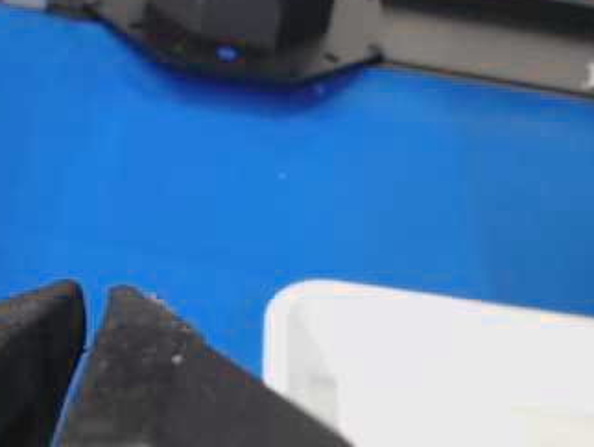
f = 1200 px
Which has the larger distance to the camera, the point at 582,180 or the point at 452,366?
The point at 582,180
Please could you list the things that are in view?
In view are two dark gripper fingers, a blue surface, part of a white container, a black object and a greyish bar.
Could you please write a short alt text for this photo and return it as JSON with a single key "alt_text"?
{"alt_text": "Blurry close-up from a gripper camera showing dark gripper fingers, a blue surface, a white container and a black device."}
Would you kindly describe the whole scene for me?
The photo looks across a bright blue surface, with two dark gripper fingers reaching in from the lower left. A white container with a rounded corner is partly visible at the lower right. Along the top there is a black object with a small blue spot on it, next to a greyish bar, and the image is rather blurry.
